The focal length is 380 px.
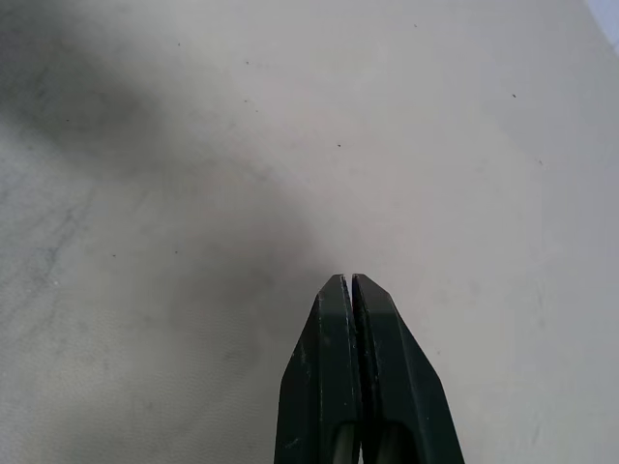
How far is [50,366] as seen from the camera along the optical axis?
0.088 metres

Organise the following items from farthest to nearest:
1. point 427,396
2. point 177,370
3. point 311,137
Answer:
1. point 311,137
2. point 177,370
3. point 427,396

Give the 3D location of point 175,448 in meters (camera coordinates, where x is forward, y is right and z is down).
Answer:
(0.092, -0.032, 0.053)

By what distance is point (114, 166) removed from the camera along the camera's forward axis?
0.109 meters

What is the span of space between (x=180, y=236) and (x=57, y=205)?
0.107 ft

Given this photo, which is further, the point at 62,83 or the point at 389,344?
the point at 62,83

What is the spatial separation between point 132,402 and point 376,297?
0.065 m

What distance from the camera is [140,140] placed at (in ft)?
0.377

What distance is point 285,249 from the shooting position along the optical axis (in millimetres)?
123

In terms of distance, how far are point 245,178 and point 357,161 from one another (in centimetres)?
4.8

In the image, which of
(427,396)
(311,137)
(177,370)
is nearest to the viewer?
(427,396)

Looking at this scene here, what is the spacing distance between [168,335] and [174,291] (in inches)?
0.47

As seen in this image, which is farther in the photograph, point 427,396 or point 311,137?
point 311,137

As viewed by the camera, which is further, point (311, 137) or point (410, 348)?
point (311, 137)

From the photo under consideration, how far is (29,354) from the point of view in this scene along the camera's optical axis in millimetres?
87

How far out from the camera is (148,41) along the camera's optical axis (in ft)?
0.413

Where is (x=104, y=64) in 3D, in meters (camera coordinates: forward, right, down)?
(0.117, -0.062, -0.052)

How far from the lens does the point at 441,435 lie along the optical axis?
0.194ft

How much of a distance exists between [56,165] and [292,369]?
85 mm

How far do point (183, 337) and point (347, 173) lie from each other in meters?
0.083

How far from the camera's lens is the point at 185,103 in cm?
12.5

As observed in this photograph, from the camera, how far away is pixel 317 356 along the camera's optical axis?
6.8cm

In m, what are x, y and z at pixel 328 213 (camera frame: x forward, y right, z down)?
(0.135, 0.008, -0.006)
